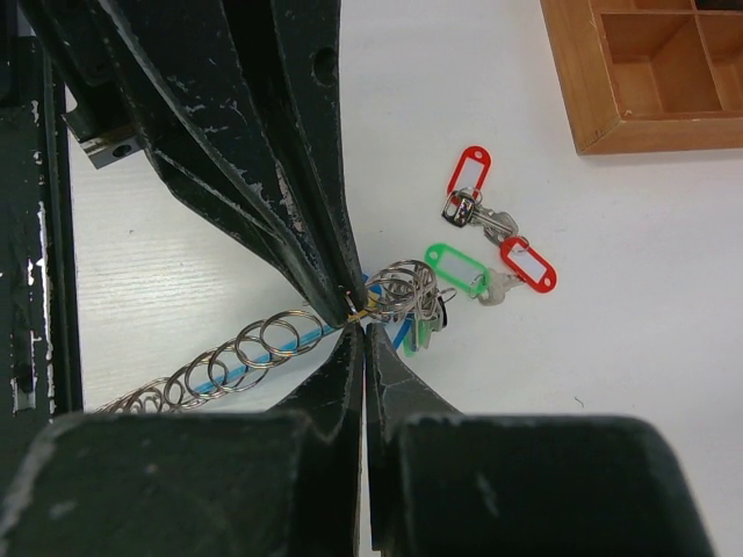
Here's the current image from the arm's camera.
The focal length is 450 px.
- In the real world, how long is the green tag @ (453, 266)? Round it. Tell me briefly.
- That's around 5 cm.
- Can you see whether the silver key @ (502, 283) or the wooden compartment tray is farther from the camera? Tell me briefly.
- The wooden compartment tray is the more distant one.
- Give an estimate of the distance between the green tag @ (453, 266) and the wooden compartment tray @ (651, 69). Round it. Tell me briefly.
- That's roughly 25 cm.
